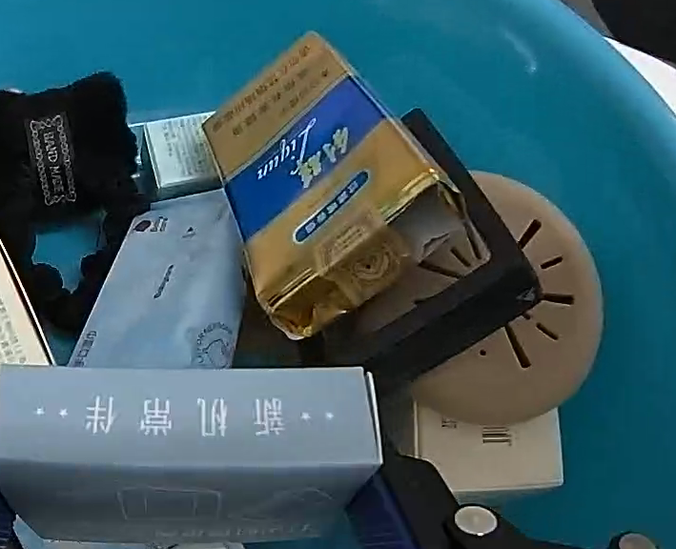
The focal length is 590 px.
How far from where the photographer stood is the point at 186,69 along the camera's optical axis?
0.222m

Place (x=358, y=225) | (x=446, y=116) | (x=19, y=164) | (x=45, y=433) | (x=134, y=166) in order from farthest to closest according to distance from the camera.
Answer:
1. (x=446, y=116)
2. (x=134, y=166)
3. (x=19, y=164)
4. (x=358, y=225)
5. (x=45, y=433)

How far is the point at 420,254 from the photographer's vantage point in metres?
0.140

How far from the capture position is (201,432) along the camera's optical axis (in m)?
0.085

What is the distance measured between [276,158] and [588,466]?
14.5 centimetres

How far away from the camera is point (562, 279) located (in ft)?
0.569

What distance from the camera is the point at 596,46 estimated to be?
7.68 inches

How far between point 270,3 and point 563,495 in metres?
0.212

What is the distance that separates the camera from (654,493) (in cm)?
15.4

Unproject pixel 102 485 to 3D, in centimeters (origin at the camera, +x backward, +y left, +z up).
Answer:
(-8.0, 3.4, -3.3)

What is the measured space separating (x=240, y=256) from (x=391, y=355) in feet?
0.175

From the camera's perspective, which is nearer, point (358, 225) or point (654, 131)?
point (358, 225)

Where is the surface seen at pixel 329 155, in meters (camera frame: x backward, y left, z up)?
(-0.154, 0.002, 0.031)

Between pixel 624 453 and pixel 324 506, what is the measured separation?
0.125 m

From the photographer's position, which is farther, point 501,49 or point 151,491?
point 501,49

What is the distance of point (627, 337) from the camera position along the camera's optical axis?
0.188 meters

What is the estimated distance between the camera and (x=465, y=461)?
0.159 m

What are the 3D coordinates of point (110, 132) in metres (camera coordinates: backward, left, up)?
(-0.196, 0.081, 0.052)

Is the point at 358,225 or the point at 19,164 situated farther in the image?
the point at 19,164

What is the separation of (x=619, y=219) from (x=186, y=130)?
16.2 cm

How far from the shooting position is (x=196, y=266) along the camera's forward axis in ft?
0.540

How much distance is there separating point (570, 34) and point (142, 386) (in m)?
0.194

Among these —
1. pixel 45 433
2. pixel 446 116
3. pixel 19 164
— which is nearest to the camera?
pixel 45 433
